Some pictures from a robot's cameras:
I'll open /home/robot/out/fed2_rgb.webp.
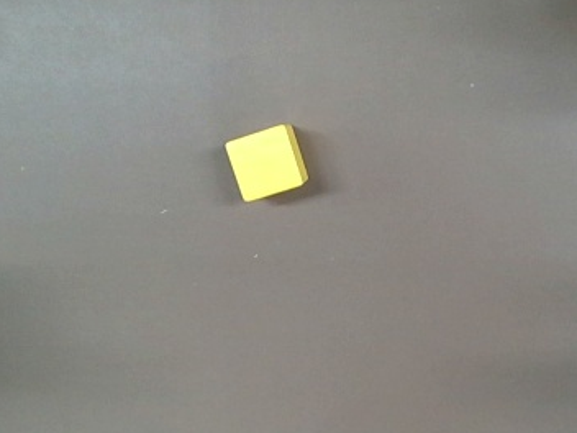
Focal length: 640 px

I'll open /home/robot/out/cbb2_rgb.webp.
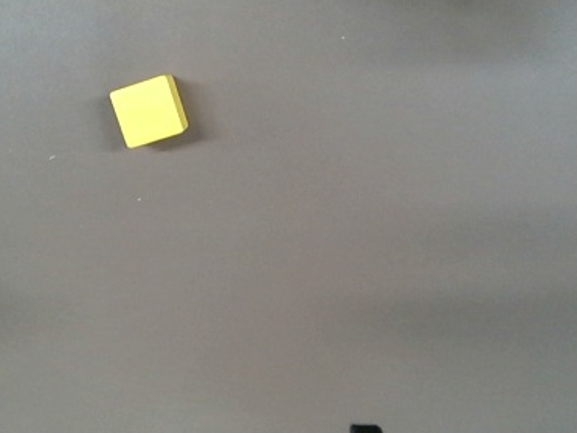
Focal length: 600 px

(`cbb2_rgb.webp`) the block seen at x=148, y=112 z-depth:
49 centimetres
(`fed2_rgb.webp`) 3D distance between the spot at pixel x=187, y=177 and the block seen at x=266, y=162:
9 centimetres
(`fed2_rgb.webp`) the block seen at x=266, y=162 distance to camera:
51 centimetres
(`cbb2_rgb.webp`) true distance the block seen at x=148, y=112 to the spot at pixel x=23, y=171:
15 centimetres
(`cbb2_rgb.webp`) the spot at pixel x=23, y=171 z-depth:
54 centimetres
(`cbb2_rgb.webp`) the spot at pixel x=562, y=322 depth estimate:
60 centimetres
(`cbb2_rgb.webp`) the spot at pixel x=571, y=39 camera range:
54 centimetres
